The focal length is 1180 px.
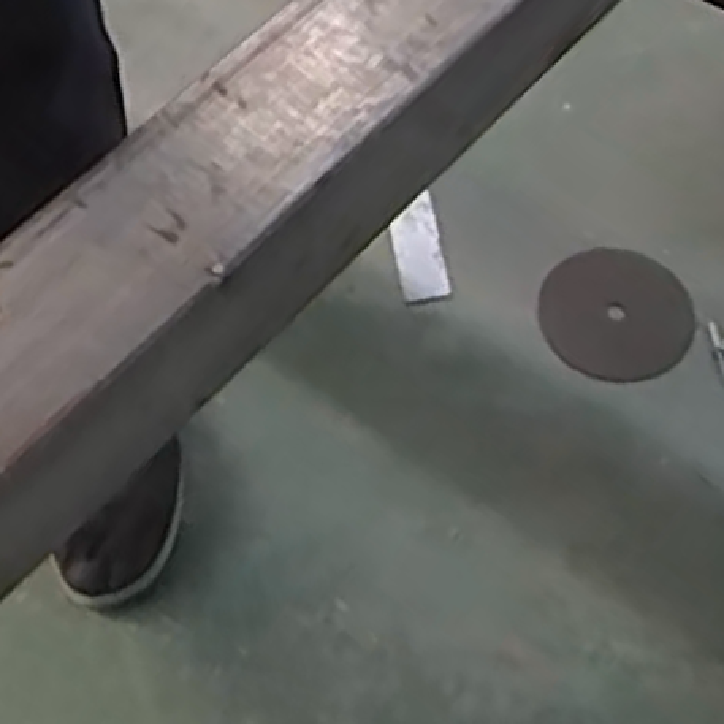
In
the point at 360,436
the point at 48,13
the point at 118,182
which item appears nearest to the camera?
the point at 118,182

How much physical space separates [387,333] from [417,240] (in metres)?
0.09

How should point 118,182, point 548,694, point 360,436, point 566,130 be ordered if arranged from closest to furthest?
point 118,182
point 548,694
point 360,436
point 566,130

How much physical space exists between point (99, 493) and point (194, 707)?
37.6 cm

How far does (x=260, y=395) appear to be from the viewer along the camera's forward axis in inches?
35.55

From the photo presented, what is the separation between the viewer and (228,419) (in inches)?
35.25

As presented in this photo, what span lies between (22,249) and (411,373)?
1.645 ft

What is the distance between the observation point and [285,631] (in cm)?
83.2

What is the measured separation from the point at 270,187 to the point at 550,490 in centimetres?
47.9

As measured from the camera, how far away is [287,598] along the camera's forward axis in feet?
2.76

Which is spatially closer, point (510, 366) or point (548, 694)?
point (548, 694)

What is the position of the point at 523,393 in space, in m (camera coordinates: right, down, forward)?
(0.123, 0.023, 0.915)

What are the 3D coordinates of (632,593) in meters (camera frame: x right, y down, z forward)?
(0.186, 0.158, 0.843)

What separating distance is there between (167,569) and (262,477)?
9.4 centimetres

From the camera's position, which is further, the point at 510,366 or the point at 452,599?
the point at 510,366

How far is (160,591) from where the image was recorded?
85.0 cm

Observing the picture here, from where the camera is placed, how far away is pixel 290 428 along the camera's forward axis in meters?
0.89

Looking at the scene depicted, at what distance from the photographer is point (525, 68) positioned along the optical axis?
56.4 cm

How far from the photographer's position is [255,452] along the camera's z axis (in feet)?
2.90

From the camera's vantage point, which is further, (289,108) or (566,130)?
(566,130)

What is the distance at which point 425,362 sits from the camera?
92.4cm

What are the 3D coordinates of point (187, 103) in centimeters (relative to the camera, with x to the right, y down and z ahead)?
(-7.2, -10.7, 48.1)

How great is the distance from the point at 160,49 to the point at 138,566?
20.42 inches
